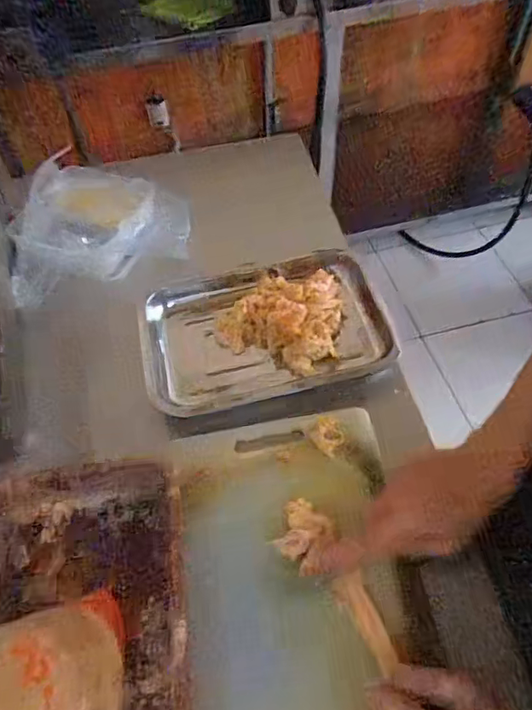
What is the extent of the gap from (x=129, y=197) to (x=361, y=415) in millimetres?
508

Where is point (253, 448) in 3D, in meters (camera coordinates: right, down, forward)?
(-0.014, 0.101, 0.565)

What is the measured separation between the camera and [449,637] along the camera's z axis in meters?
0.432

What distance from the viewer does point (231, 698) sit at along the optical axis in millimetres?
431

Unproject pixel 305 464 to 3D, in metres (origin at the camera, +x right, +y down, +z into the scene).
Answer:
(0.041, 0.115, 0.549)

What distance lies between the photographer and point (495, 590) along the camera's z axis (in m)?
0.432

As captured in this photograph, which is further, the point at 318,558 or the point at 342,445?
the point at 342,445

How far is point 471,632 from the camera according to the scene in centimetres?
42.7

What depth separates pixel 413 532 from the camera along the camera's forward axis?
47.7cm

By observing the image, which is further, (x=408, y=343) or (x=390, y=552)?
(x=408, y=343)

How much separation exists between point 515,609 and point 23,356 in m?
0.663

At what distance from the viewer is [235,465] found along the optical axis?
55.5 cm

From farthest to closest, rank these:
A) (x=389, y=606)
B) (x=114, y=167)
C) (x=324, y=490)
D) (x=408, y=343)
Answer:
(x=408, y=343), (x=114, y=167), (x=324, y=490), (x=389, y=606)

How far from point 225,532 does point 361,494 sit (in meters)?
0.140

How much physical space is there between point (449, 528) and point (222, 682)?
0.231 metres

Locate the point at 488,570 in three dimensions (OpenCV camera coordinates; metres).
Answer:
(0.184, 0.178, 0.439)

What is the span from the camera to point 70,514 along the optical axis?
0.537 m

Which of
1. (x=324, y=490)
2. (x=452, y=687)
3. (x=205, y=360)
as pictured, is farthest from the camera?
(x=205, y=360)

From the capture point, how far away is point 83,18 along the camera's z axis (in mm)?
670

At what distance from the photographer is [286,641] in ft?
1.509

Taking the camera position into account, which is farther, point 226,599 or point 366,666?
point 226,599

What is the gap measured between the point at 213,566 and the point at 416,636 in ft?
0.613

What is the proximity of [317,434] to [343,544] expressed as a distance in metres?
0.118
